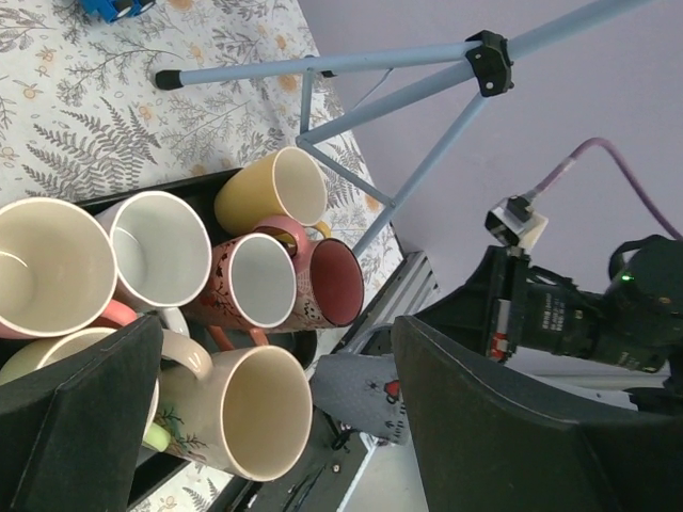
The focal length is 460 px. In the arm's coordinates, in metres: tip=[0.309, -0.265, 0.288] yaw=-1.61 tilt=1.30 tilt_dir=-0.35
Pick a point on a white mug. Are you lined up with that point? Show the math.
White mug: pixel (153, 226)
Going straight down, the gripper lands at: (3, 359)
Gap right in the image ≈ 0.086 m
Gap up in the image ≈ 0.113 m
Image right, in the arm's axes = (cos(yaw), sin(yaw)) = (cos(-1.61), sin(-1.61)) = (-0.039, -0.999)
Image up, in the arm's axes = (-sin(yaw), cos(yaw)) = (0.999, -0.039)
Move = gap right × image right + gap up × image up = 0.086 × (-0.039, -0.999) + 0.113 × (0.999, -0.039) = (0.110, -0.090) m
Target = tip + move = (0.309, -0.265) + (0.110, -0.090) = (0.419, -0.355) m
Length of the move = √(0.110² + (-0.090)²) = 0.142 m
Lined up (within 0.02 m)? 0.142 ≥ 0.02, so no
